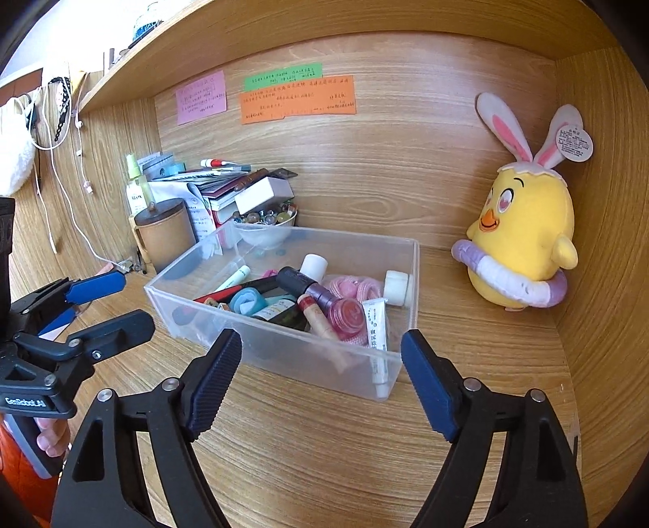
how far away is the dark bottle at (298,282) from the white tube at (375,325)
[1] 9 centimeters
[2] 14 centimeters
1
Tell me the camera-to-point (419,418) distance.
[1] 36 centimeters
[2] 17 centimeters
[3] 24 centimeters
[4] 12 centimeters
2
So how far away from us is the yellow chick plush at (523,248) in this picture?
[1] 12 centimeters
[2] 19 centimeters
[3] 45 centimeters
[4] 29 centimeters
2
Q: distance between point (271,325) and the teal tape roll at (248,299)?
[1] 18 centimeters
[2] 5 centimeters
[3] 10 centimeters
3
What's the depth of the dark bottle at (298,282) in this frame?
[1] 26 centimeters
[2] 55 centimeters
1
